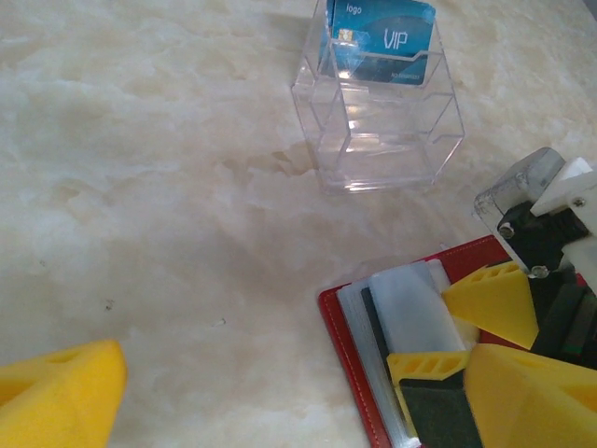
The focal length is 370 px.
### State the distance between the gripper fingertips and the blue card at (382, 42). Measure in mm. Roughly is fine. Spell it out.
two hundred forty-seven millimetres

